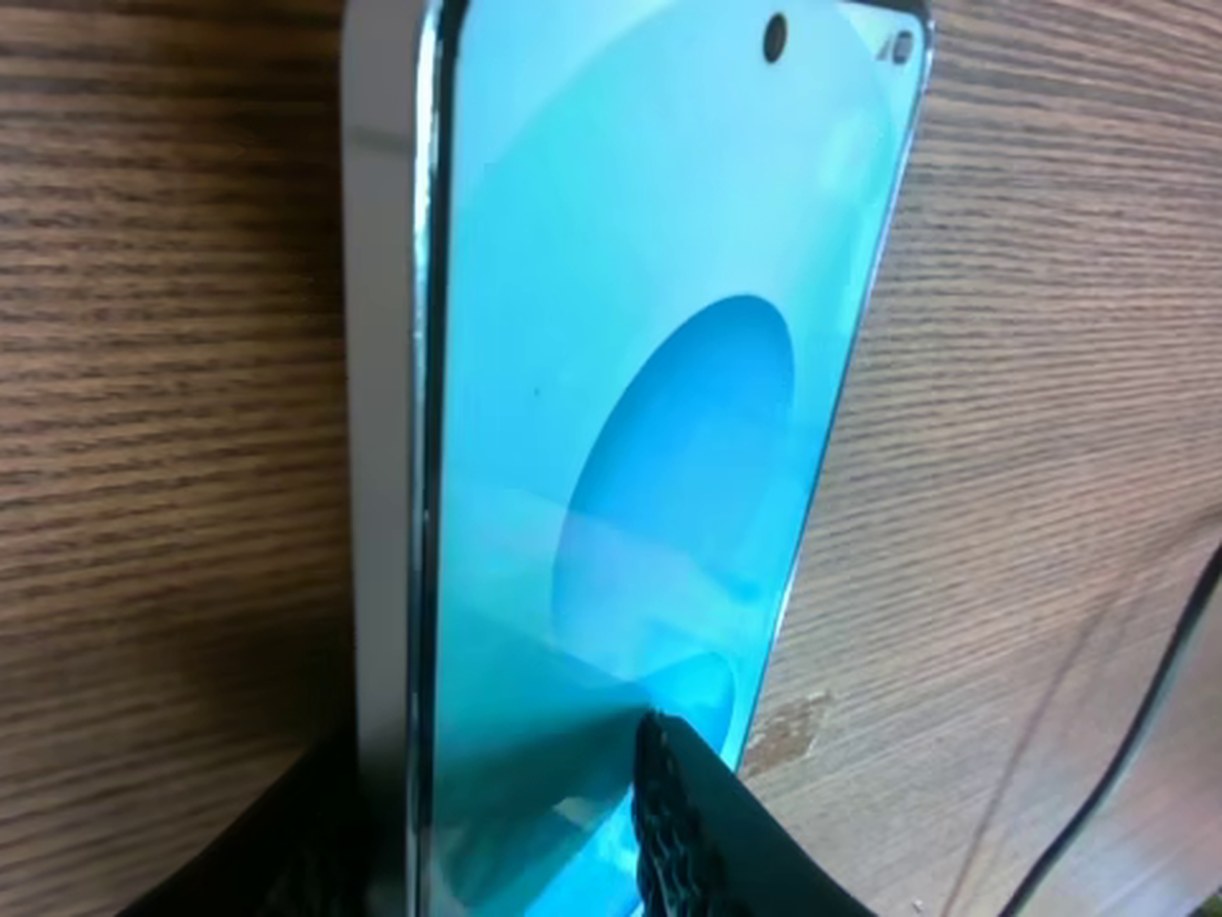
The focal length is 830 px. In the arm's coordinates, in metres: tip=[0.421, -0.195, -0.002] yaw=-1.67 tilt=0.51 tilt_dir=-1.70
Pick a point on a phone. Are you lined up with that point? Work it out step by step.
Phone: pixel (622, 156)
Going straight down, the gripper lands at: (517, 752)
Gap right in the image ~ 0.008 m
Gap up in the image ~ 0.065 m
Image right, in the arm's axes = (cos(yaw), sin(yaw)) = (cos(-1.67), sin(-1.67)) = (-0.099, -0.995)
Image up, in the arm's axes = (-sin(yaw), cos(yaw)) = (0.995, -0.099)
Move = gap right * image right + gap up * image up = 0.008 * (-0.099, -0.995) + 0.065 * (0.995, -0.099) = (0.064, -0.014) m
Target = tip + move = (0.421, -0.195) + (0.064, -0.014) = (0.485, -0.209) m
Length of the move = sqrt(0.064**2 + (-0.014)**2) = 0.066 m
Lined up (within 0.02 m)? 0.066 >= 0.02, so no
